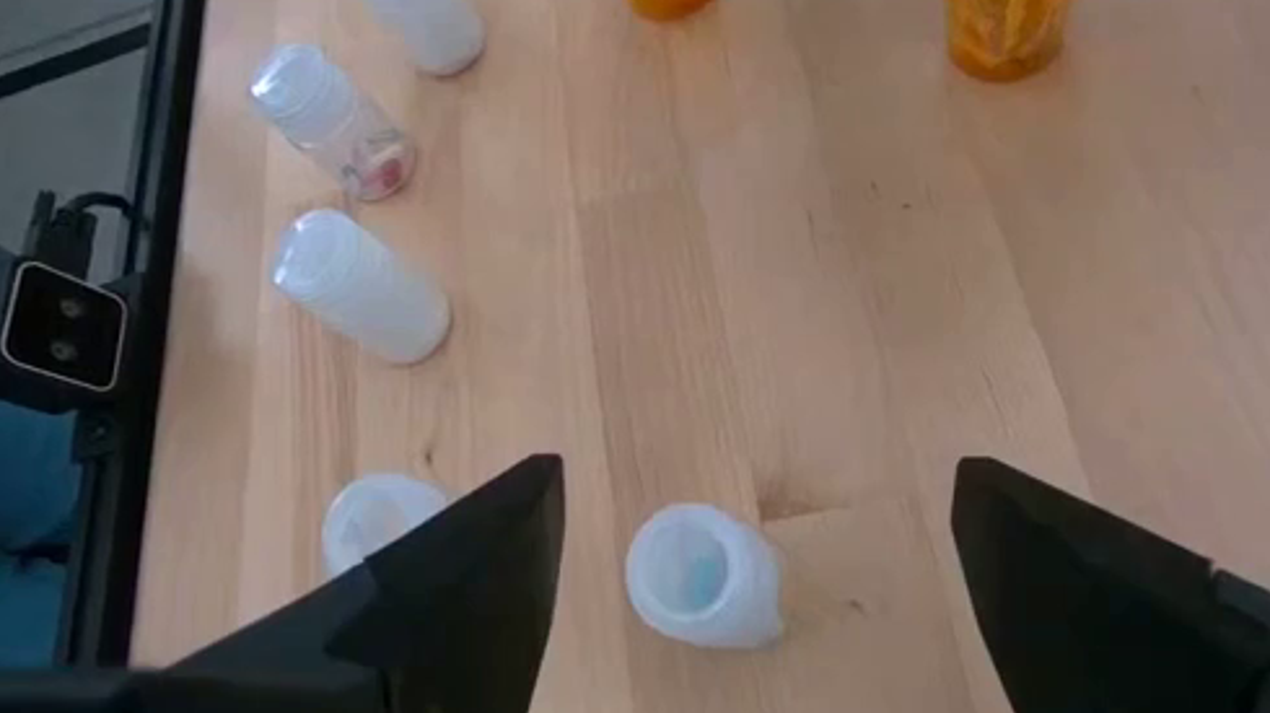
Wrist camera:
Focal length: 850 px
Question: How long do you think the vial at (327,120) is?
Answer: About 67 mm.

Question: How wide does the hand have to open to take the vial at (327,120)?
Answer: It measures about 29 mm.

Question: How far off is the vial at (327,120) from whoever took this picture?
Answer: Estimated at 306 mm.

